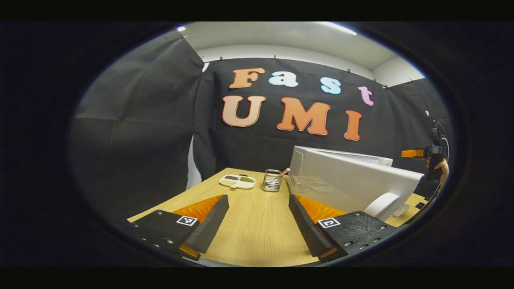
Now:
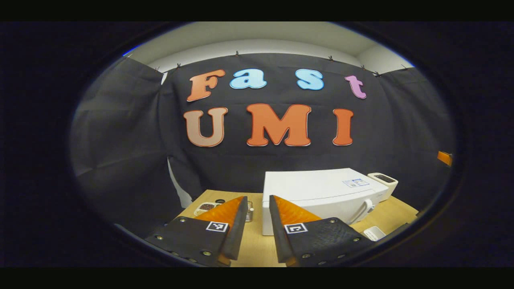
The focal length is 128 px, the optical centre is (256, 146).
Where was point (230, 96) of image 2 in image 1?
[267, 89]
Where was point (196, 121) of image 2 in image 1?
[235, 104]
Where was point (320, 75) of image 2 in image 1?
[339, 83]
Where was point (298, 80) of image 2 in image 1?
[322, 85]
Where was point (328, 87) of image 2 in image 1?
[344, 93]
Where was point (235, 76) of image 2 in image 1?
[273, 75]
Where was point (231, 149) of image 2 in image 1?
[260, 131]
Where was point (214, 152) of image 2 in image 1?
[243, 132]
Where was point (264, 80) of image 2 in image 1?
[296, 81]
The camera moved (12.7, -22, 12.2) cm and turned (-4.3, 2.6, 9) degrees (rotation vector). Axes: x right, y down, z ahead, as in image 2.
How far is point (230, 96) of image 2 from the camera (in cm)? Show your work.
In image 1: (267, 89)
Lens distortion: too large to triangulate
Depth ≈ 76.5 cm
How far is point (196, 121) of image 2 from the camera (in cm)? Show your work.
In image 1: (235, 104)
Lens distortion: too large to triangulate
Depth ≈ 80.3 cm
